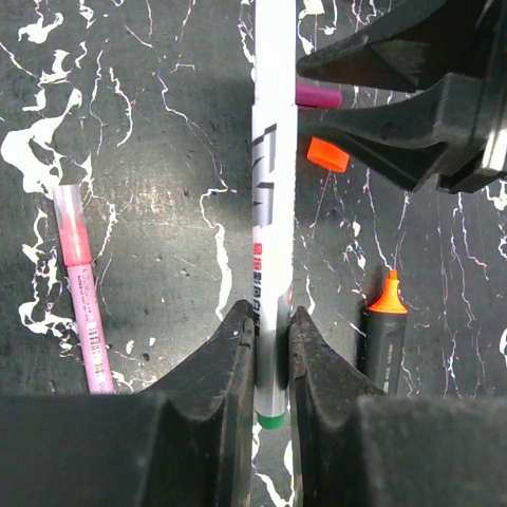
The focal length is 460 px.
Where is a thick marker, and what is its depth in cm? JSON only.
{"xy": [388, 314], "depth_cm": 28.7}
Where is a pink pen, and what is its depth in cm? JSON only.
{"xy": [68, 203], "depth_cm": 21.9}
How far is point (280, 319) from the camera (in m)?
0.12
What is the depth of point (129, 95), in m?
0.24
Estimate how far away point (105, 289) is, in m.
0.23
